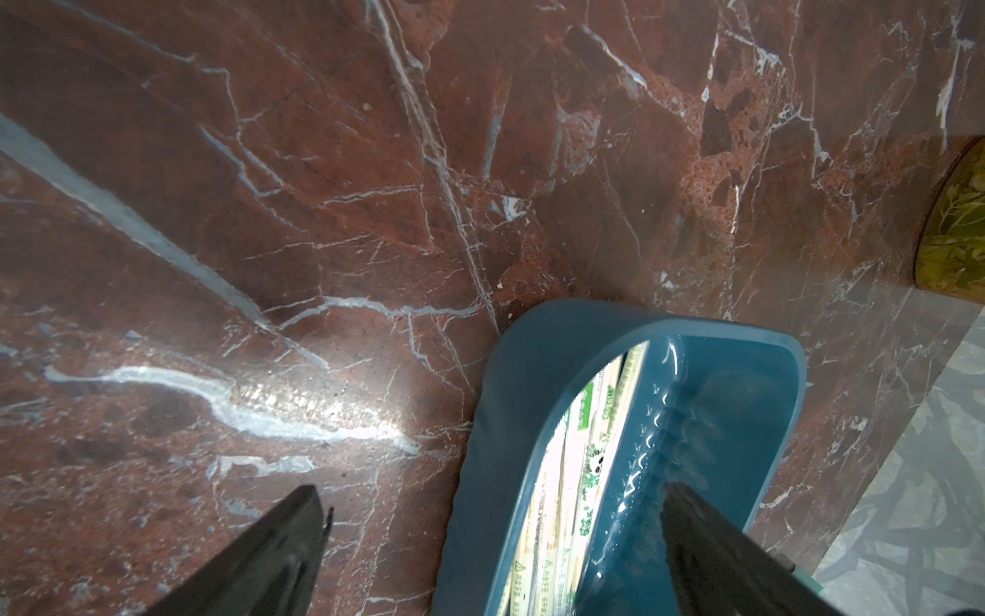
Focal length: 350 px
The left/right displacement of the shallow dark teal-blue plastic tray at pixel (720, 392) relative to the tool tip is 137 millimeters to the right.
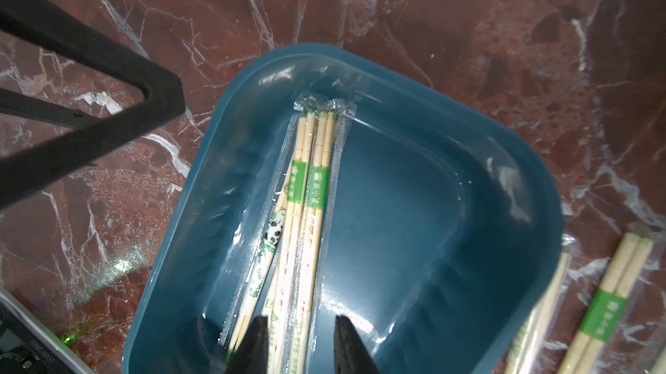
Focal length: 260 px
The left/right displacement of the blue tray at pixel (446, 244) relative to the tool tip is 94 millimeters to the right.
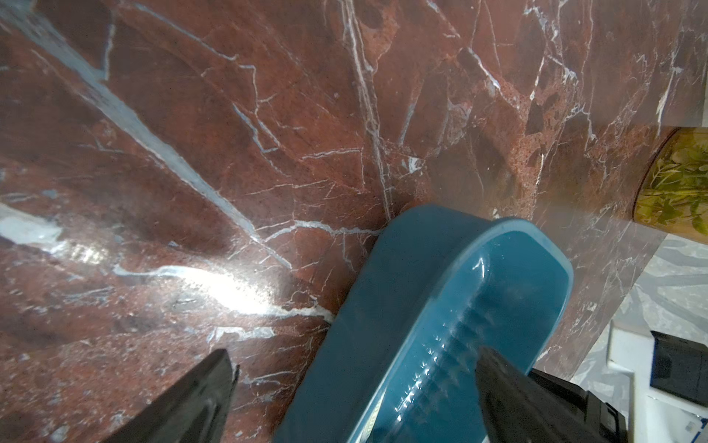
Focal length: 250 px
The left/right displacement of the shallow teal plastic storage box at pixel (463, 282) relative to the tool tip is 101 millimeters to the right.
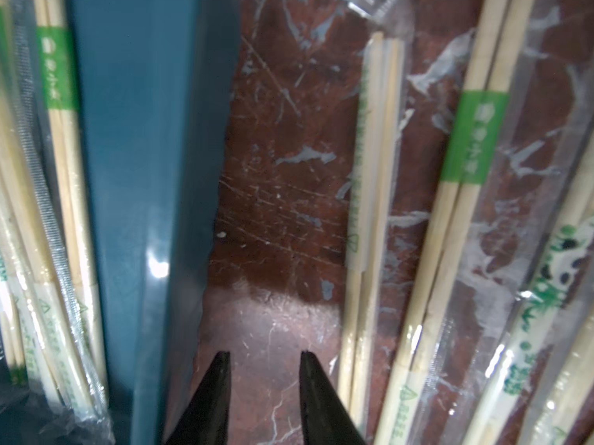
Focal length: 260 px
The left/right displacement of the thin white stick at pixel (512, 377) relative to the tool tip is 97 millimeters to the right.
